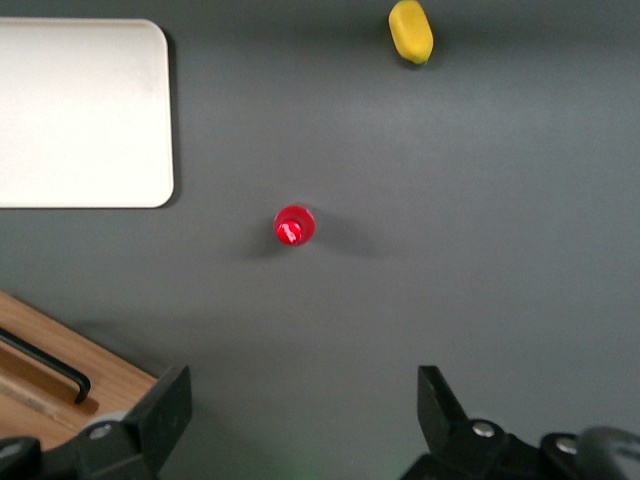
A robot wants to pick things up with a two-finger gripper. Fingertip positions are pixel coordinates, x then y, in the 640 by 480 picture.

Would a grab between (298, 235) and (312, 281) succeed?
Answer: No

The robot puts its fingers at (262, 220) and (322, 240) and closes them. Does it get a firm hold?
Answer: Yes

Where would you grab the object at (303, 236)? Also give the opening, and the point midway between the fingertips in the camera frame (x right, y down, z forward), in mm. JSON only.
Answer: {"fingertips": [[276, 208], [312, 251]], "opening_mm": 66, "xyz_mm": [-36, -13, 455]}

